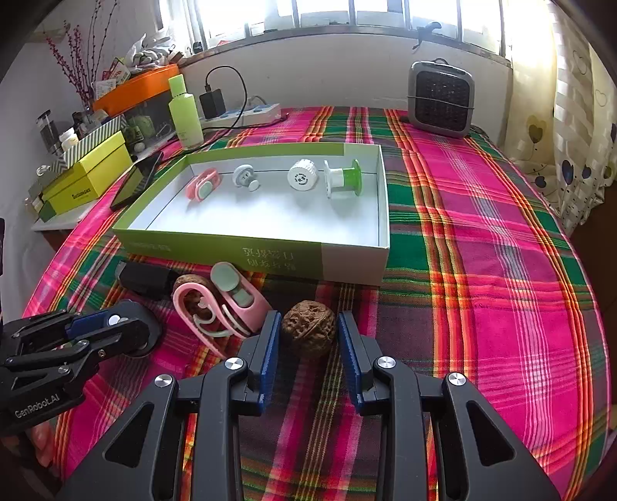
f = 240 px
Across, is the walnut at pixel x=309, y=327 bigger than 0.05 m?
no
Say the depth of the grey heater.
about 0.279 m
Could you work out the distance between the pink clip at pixel x=202, y=185 and the walnut at pixel x=309, y=327?
about 0.205 m
